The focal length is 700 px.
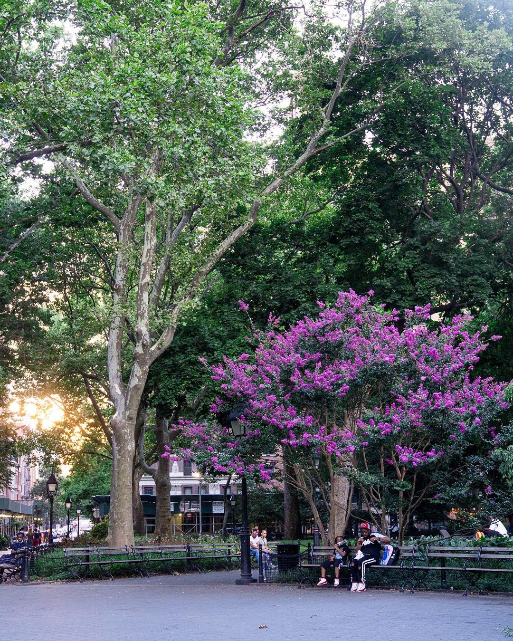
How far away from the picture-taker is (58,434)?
109 feet

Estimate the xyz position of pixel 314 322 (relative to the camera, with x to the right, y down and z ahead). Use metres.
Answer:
(1.37, 0.06, 16.61)

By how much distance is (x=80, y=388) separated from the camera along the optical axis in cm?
3133

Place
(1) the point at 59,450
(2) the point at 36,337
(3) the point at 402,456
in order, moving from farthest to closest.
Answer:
(1) the point at 59,450, (2) the point at 36,337, (3) the point at 402,456

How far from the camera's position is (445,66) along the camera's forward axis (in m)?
23.1

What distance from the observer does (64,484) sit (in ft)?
229

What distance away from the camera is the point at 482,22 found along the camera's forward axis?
24812 mm

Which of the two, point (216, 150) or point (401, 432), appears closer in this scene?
point (401, 432)

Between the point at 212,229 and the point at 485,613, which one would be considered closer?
the point at 485,613

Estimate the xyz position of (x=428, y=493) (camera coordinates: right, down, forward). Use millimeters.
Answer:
(5130, 5165, 21000)

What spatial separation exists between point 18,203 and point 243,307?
412 inches

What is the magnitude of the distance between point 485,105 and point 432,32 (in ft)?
14.2

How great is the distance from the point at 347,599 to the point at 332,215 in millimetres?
15577

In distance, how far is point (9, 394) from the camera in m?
28.6

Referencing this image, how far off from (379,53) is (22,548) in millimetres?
19711

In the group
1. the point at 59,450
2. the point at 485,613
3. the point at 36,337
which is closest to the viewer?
the point at 485,613

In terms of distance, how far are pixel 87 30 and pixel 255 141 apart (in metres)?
7.40

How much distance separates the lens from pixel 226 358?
17.6 m

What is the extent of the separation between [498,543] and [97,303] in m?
20.7

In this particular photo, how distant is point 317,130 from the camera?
22781mm

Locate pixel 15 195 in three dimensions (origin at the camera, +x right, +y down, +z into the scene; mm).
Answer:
(-8251, -4276, 24062)

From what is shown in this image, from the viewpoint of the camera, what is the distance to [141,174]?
55.2ft
